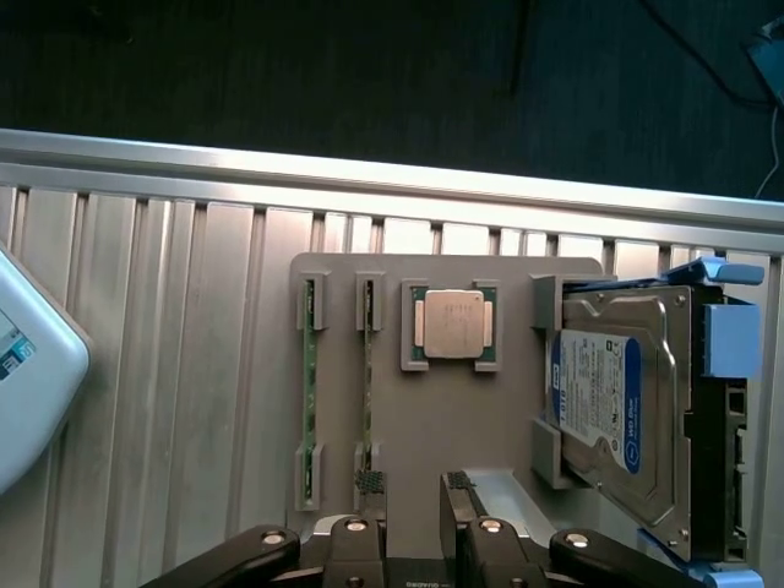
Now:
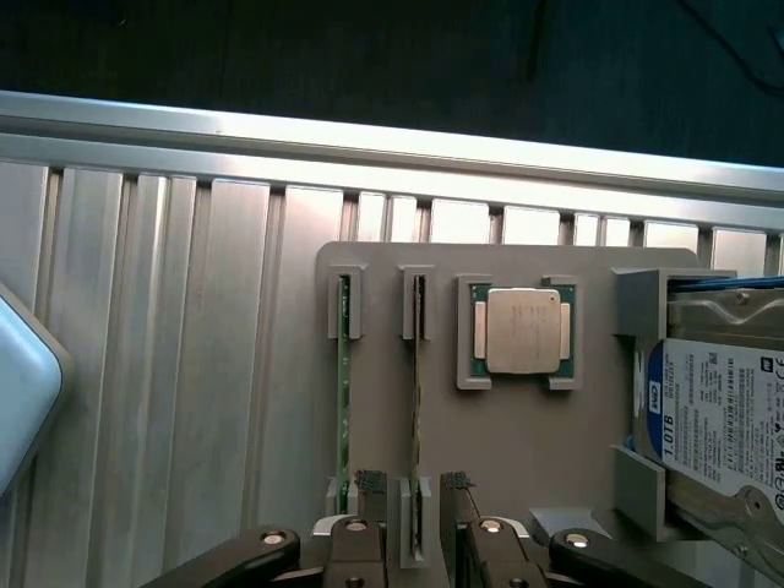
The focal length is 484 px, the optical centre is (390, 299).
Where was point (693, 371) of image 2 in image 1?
[575, 354]
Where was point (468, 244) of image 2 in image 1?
[413, 254]
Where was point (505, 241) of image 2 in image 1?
[443, 252]
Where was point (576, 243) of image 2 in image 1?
[501, 253]
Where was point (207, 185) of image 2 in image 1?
[203, 207]
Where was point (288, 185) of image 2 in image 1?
[268, 207]
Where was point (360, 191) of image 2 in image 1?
[326, 212]
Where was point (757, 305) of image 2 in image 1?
[607, 302]
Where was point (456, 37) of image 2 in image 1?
[444, 52]
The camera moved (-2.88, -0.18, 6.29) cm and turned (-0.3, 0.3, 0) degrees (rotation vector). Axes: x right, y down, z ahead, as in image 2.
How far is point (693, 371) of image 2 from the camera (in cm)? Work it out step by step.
Match in image 1: (575, 354)
Lens distortion: small
With the camera's turn undone = (575, 354) rotated by (0.3, -0.3, 0) degrees = (572, 351)
Parallax in x = 572 - 693 = -121 px
Pixels from centre = 572 - 390 = 182 px
Depth = (focal length * move right - pixels from centre * move ahead) / parallax = (484 * (-2.88) - 182 * 6.29) / (-121) = (-1393.92 - 1144.78) / (-121) = -2538.7 / (-121) = 21.0 cm
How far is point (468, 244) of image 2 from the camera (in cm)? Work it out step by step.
Match in image 1: (413, 254)
Lens distortion: small
With the camera's turn undone = (413, 254) rotated by (0.3, -0.3, 0) degrees = (410, 251)
Parallax in x = 410 - 468 = -58 px
Pixels from centre = 410 - 390 = 20 px
Depth = (focal length * move right - pixels from centre * move ahead) / parallax = (484 * (-2.88) - 20 * 6.29) / (-58) = (-1393.92 - 125.8) / (-58) = -1519.72 / (-58) = 26.2 cm
